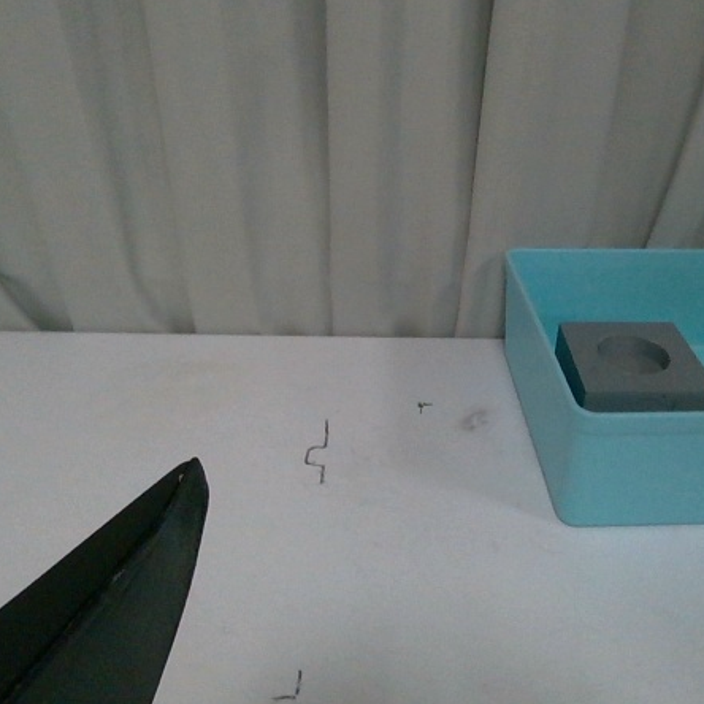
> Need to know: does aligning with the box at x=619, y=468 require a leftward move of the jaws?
no
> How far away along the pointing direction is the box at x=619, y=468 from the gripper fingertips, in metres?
0.217 m
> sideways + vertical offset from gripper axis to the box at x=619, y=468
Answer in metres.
0.130 m to the right, 0.196 m down
